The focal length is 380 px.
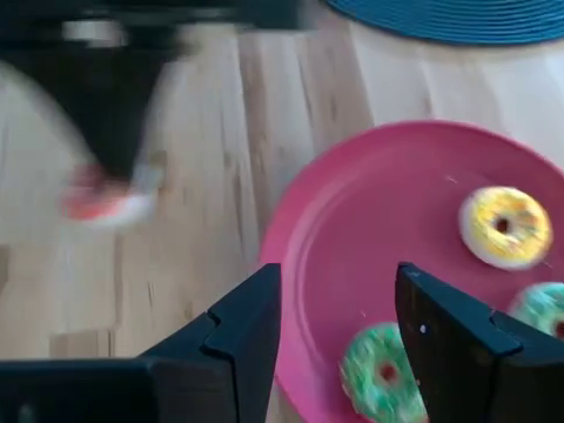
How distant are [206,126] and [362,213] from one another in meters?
0.124

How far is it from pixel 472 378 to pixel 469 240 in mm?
162

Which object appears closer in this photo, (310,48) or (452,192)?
(452,192)

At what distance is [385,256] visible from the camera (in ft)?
0.703

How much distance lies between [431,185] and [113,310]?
20.3 cm

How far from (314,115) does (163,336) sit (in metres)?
0.169

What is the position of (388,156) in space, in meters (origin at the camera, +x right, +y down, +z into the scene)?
(0.066, -0.034, 0.231)

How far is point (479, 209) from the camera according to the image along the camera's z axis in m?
0.206

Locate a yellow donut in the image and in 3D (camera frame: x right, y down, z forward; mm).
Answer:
(504,227), at (126, 9, 207)

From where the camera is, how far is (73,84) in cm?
15.7

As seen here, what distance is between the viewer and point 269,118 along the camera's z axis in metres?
0.264

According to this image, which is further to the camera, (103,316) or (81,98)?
(103,316)

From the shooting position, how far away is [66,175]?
10.45 inches

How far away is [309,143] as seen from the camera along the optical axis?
0.254m

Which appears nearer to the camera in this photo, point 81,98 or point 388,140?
point 81,98

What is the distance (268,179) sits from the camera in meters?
0.249

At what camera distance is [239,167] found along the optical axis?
254 mm

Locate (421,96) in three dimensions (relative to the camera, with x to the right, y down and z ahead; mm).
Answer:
(96, -79, 257)
